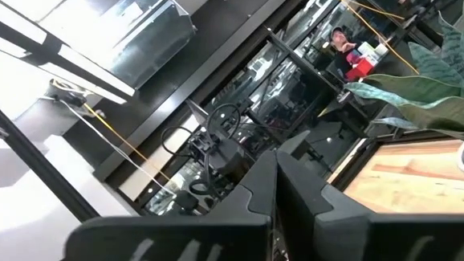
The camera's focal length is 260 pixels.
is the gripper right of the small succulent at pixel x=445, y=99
No
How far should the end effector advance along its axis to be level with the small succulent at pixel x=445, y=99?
Approx. 0.146 m
